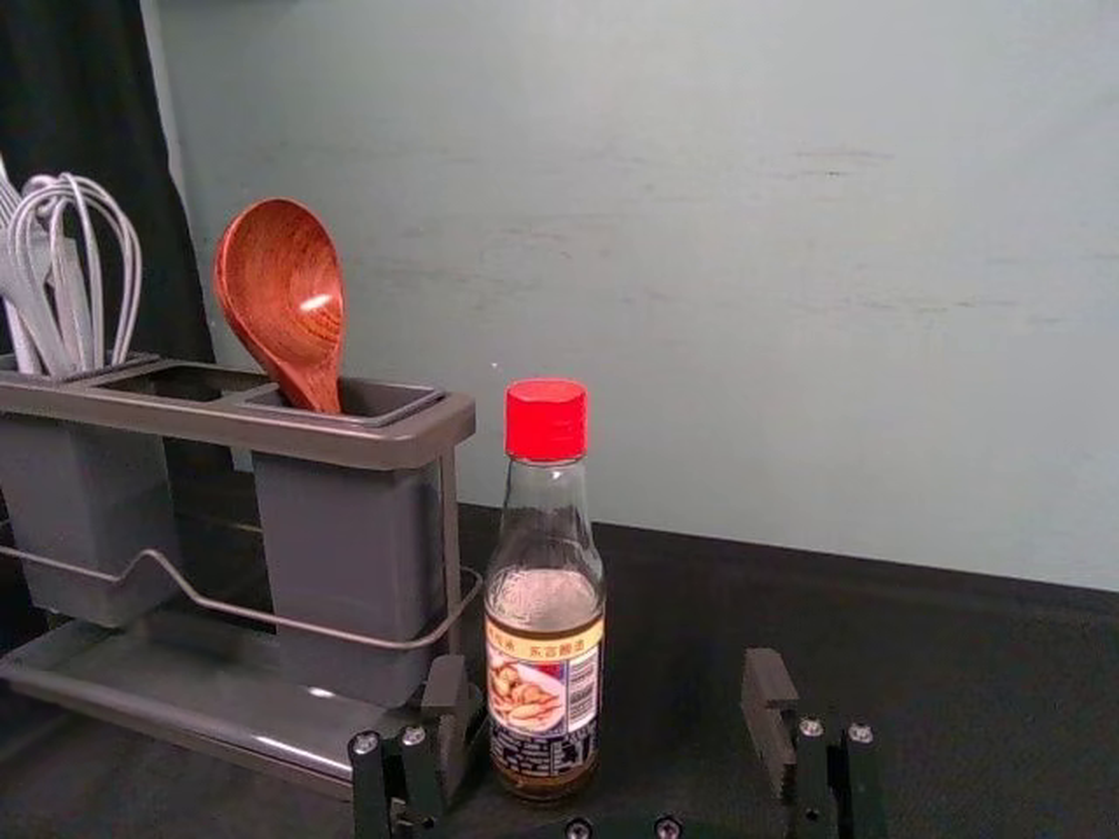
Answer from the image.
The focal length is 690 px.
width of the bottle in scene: 44 millimetres
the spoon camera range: 269 millimetres
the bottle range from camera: 246 millimetres
